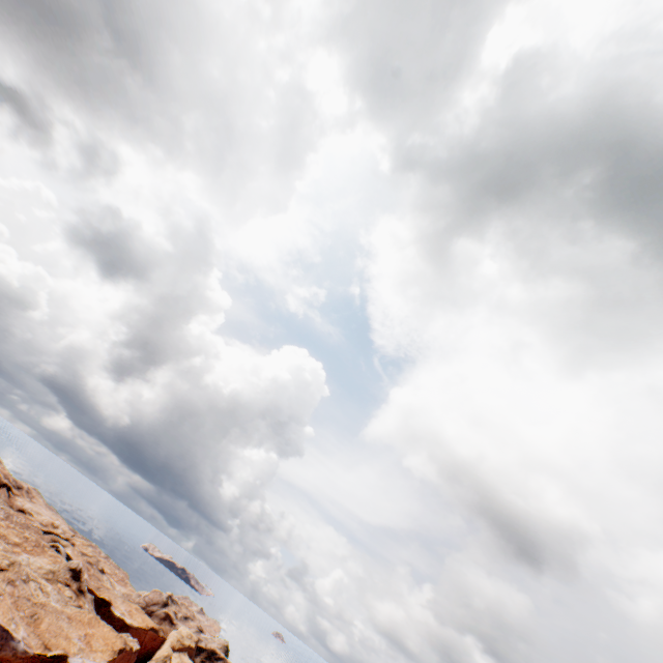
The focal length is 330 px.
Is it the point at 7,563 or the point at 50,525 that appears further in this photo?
the point at 50,525

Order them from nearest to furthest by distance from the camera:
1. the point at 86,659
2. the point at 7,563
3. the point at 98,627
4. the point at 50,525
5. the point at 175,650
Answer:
the point at 86,659
the point at 7,563
the point at 98,627
the point at 175,650
the point at 50,525

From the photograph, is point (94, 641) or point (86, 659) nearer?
point (86, 659)

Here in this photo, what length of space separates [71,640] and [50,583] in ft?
54.4

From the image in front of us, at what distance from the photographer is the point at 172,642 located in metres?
64.1

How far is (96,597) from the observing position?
5700 cm

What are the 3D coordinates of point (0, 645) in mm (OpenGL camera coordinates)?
(-27987, -26586, -28031)

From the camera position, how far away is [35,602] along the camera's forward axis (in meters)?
37.3

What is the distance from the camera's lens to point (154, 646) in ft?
206

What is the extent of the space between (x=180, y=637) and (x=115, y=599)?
596 inches

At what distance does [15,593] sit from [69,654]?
9.21 metres

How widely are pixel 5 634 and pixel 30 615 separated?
8.84 meters

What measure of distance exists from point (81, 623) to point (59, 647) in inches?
317

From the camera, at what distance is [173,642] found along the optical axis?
64.2 metres

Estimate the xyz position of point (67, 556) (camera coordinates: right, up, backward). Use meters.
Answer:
(-45.36, -38.76, -57.03)

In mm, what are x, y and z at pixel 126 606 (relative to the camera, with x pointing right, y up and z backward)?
(-39616, -53256, -64188)

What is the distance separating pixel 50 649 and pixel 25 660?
9.95 ft

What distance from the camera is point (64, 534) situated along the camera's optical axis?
68.7 meters

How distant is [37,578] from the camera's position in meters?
42.3

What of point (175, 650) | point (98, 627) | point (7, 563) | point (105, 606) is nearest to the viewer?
point (7, 563)

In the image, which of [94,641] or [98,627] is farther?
[98,627]

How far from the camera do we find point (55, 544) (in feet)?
183

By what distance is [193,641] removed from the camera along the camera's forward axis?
226ft
